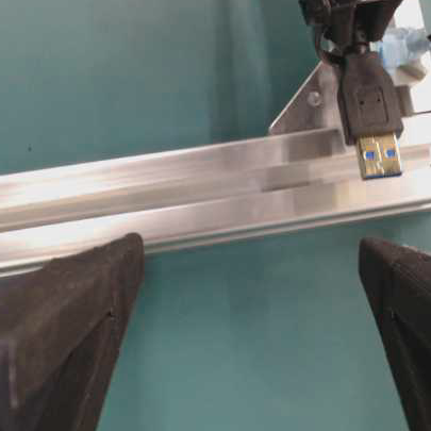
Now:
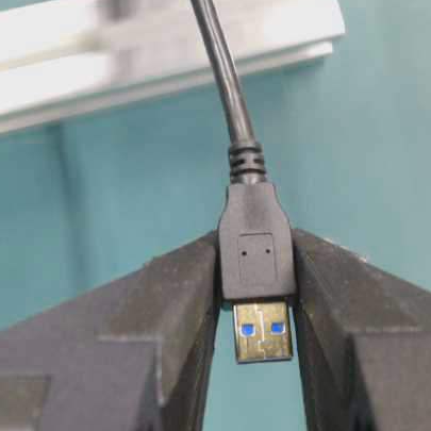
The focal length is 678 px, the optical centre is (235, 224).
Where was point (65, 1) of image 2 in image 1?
[204, 149]
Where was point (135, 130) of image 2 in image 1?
[248, 266]
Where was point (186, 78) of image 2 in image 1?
[306, 225]
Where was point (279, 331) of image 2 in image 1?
moved
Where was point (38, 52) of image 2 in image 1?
[173, 194]
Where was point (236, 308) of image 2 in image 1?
moved
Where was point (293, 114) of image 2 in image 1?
hidden
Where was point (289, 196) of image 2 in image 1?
hidden
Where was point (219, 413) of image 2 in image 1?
out of view
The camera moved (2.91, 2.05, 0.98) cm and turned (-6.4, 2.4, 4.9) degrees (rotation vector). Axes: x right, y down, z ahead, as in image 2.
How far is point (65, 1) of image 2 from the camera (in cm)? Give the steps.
Same point in image 1: (204, 149)
Lens distortion: small
With the camera's turn undone = (204, 149) rotated by (6.4, -2.4, -4.9) degrees = (165, 75)
Disparity in x = 165 - 65 = 100 px
Pixels from centre = 165 - 235 = -70 px
Depth = (focal length * move right - pixels from centre * move ahead) / disparity = (678 * 2.91 - (-70) * 0.98) / 100 = (1972.98 - (-68.6)) / 100 = 2041.58 / 100 = 20.4 cm
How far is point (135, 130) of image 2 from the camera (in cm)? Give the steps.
Same point in image 1: (248, 266)
Lens distortion: small
With the camera's turn undone = (248, 266) rotated by (6.4, -2.4, -4.9) degrees = (220, 190)
Disparity in x = 220 - 135 = 85 px
Pixels from centre = 220 - 235 = -15 px
Depth = (focal length * move right - pixels from centre * move ahead) / disparity = (678 * 2.91 - (-15) * 0.98) / 85 = (1972.98 - (-14.7)) / 85 = 1987.68 / 85 = 23.4 cm
